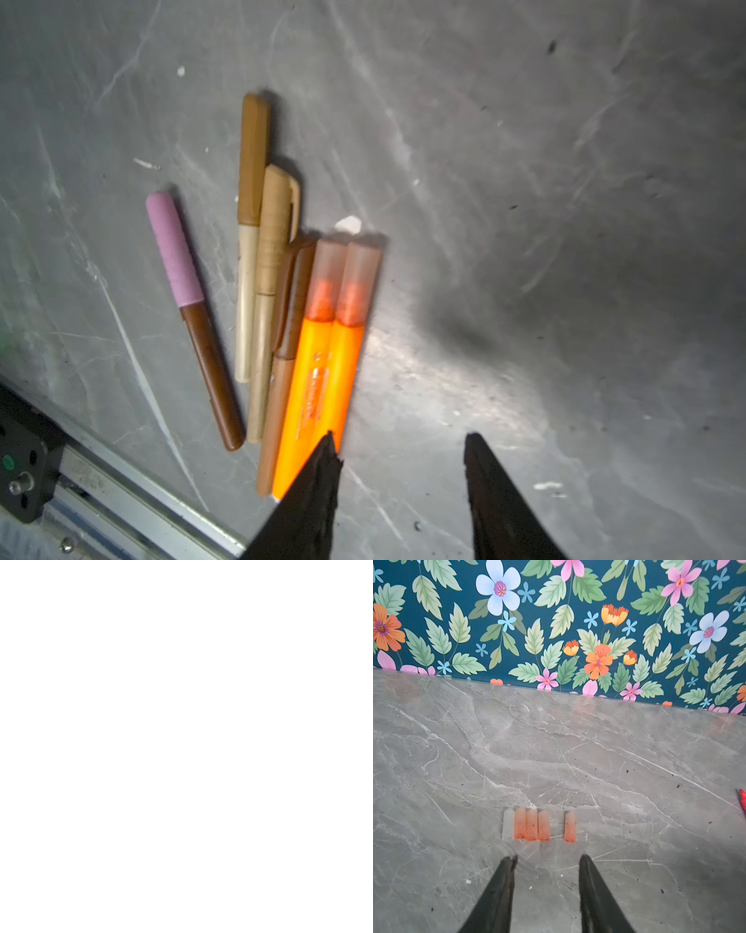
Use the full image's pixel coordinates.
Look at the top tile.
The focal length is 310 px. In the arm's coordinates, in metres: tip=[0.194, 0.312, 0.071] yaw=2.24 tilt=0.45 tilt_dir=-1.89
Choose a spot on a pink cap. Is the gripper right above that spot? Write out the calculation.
Pink cap: at (173, 248)
Spot straight below the gripper: (427, 369)
Gap right in the image ≈ -0.134 m
Gap up in the image ≈ 0.055 m
Image right, in the arm's axes = (cos(yaw), sin(yaw)) = (cos(2.24), sin(2.24)) = (-0.620, 0.784)
Image up, in the arm's axes = (-sin(yaw), cos(yaw)) = (-0.784, -0.620)
Move = gap right * image right + gap up * image up = -0.134 * (-0.620, 0.784) + 0.055 * (-0.784, -0.620) = (0.040, -0.139) m
Target = tip + move = (0.194, 0.312) + (0.040, -0.139) = (0.234, 0.173) m
Distance to move = sqrt(0.040^2 + (-0.139)^2) = 0.145 m
Lined up (within 0.02 m)? 0.145 >= 0.02, so no
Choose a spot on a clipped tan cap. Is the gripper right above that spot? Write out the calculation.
Clipped tan cap: at (275, 218)
Spot straight below the gripper: (427, 369)
Gap right in the image ≈ -0.071 m
Gap up in the image ≈ 0.069 m
Image right, in the arm's axes = (cos(yaw), sin(yaw)) = (cos(2.24), sin(2.24)) = (-0.620, 0.784)
Image up, in the arm's axes = (-sin(yaw), cos(yaw)) = (-0.784, -0.620)
Move = gap right * image right + gap up * image up = -0.071 * (-0.620, 0.784) + 0.069 * (-0.784, -0.620) = (-0.010, -0.098) m
Target = tip + move = (0.194, 0.312) + (-0.010, -0.098) = (0.184, 0.214) m
Distance to move = sqrt((-0.010)^2 + (-0.098)^2) = 0.099 m
Lined up (within 0.02 m)? 0.099 >= 0.02, so no
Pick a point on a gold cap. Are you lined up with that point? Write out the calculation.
Gold cap: at (253, 155)
Spot straight below the gripper: (427, 369)
Gap right in the image ≈ -0.078 m
Gap up in the image ≈ 0.095 m
Image right, in the arm's axes = (cos(yaw), sin(yaw)) = (cos(2.24), sin(2.24)) = (-0.620, 0.784)
Image up, in the arm's axes = (-sin(yaw), cos(yaw)) = (-0.784, -0.620)
Move = gap right * image right + gap up * image up = -0.078 * (-0.620, 0.784) + 0.095 * (-0.784, -0.620) = (-0.026, -0.120) m
Target = tip + move = (0.194, 0.312) + (-0.026, -0.120) = (0.168, 0.192) m
Distance to move = sqrt((-0.026)^2 + (-0.120)^2) = 0.123 m
Lined up (within 0.02 m)? 0.123 >= 0.02, so no
